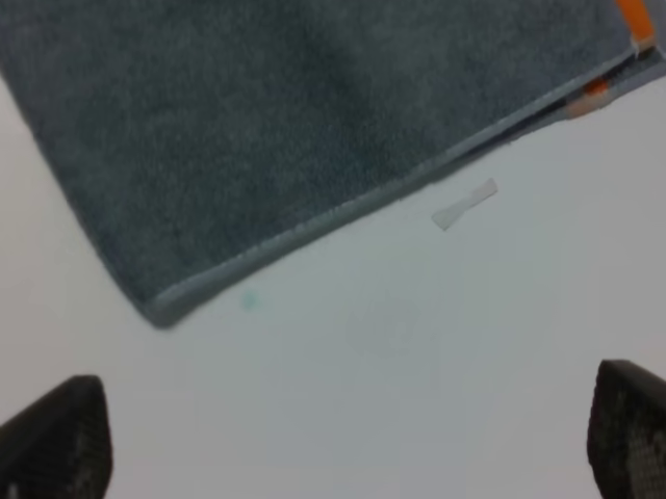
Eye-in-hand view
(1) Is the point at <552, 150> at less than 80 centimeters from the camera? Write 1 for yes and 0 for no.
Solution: 1
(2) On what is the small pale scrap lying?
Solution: The small pale scrap is lying on the white surface beside the dark cloth.
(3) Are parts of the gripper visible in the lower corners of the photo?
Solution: Yes, they are.
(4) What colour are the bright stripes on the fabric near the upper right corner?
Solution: Orange
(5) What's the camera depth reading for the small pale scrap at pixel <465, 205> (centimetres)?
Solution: ~33.3 centimeters
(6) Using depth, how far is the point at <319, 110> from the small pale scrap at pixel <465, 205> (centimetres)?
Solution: ~9.0 centimeters
